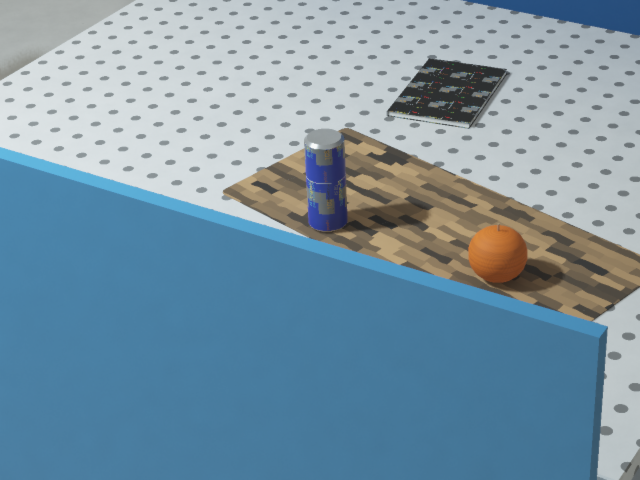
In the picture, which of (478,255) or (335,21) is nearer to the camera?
(478,255)

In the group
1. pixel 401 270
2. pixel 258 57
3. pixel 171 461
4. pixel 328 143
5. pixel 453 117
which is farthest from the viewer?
pixel 258 57

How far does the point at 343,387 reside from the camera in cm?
156.9

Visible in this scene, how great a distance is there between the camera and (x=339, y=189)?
78.27 inches

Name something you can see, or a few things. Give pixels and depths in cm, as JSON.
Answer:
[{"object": "book", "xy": [447, 93], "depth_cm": 233.3}]

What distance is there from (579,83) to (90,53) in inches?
32.06

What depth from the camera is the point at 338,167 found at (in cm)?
197.0

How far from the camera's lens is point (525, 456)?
1.477 meters

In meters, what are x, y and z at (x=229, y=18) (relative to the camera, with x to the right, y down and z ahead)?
(-0.158, -0.387, 2.631)

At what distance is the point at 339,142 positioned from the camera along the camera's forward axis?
1957 millimetres

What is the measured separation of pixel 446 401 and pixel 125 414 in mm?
468

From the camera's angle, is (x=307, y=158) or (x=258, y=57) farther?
(x=258, y=57)

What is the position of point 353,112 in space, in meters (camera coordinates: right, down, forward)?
(0.051, -0.196, 2.313)

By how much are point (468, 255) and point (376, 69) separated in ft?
2.045

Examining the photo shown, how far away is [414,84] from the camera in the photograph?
7.754ft

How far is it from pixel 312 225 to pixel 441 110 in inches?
14.66

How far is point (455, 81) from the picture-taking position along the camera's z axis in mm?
2366

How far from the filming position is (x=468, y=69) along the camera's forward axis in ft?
7.873
